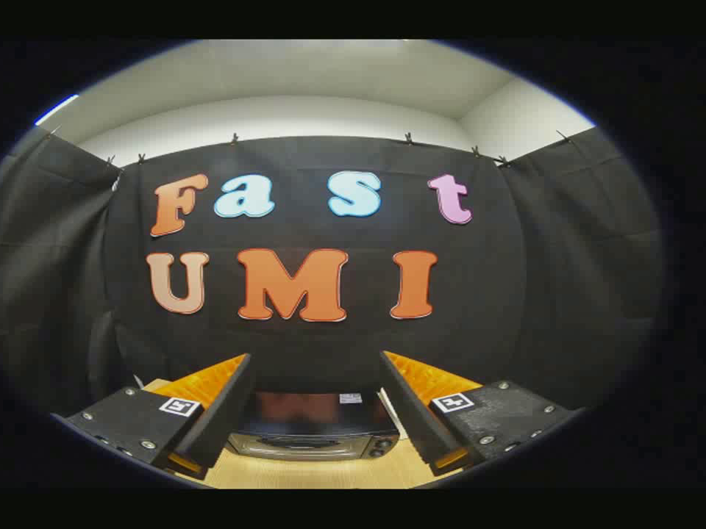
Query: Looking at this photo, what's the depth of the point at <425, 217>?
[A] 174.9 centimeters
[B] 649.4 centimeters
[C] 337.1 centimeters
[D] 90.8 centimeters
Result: D
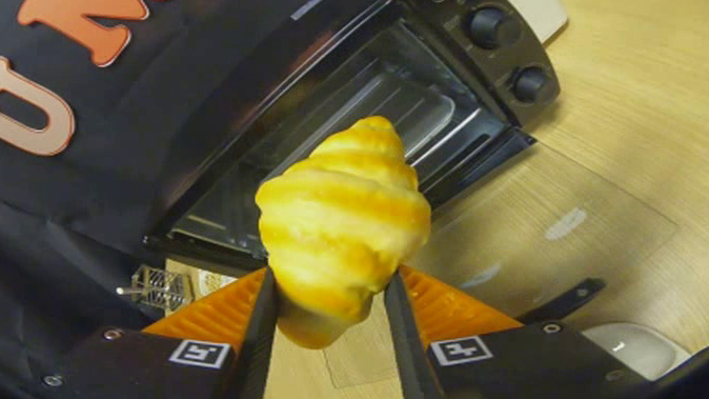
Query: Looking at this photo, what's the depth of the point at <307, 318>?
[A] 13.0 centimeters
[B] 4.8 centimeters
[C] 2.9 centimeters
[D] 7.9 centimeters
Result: A
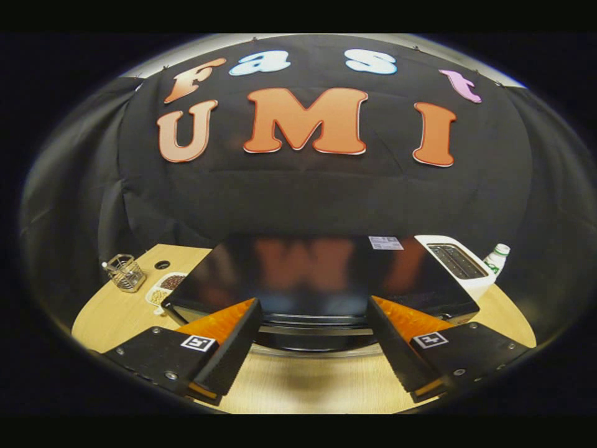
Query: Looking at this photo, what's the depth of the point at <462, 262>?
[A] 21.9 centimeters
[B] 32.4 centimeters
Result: B
